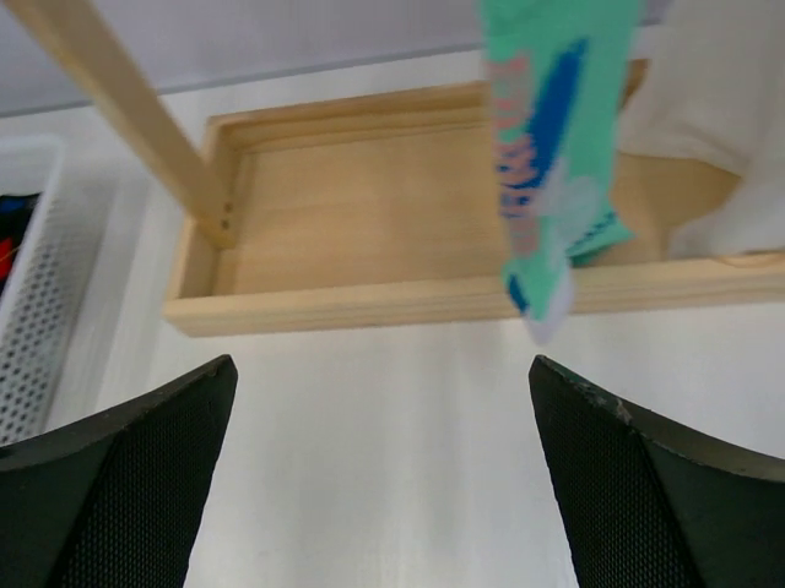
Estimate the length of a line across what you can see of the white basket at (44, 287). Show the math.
True size ≈ 26.5 cm
Edge pixels: (46, 136), (46, 415)
Size in pixels = 415 − 136 = 279 px
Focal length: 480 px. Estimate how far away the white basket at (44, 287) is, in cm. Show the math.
Distance from the camera = focal length × true size / size in pixels = 480 × 26.5 / 279 = 45.6 cm
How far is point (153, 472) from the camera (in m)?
0.097
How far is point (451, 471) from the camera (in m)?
0.361
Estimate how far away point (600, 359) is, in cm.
38.0
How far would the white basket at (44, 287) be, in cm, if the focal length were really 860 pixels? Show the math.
Distance from the camera = focal length × true size / size in pixels = 860 × 26.5 / 279 = 81.7 cm
